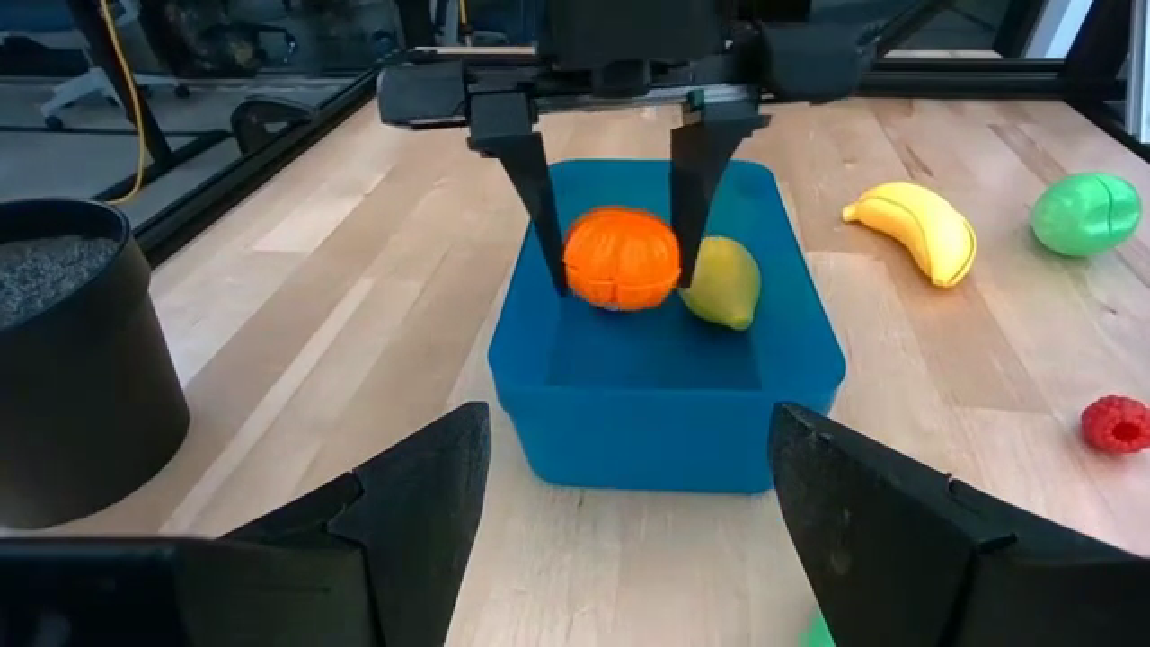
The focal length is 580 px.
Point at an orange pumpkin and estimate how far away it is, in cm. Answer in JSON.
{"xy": [620, 250], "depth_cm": 24.2}
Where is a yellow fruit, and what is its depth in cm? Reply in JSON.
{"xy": [721, 297], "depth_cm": 29.6}
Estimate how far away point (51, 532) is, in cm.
23.5
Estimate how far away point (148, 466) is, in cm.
25.1
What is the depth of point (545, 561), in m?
0.220
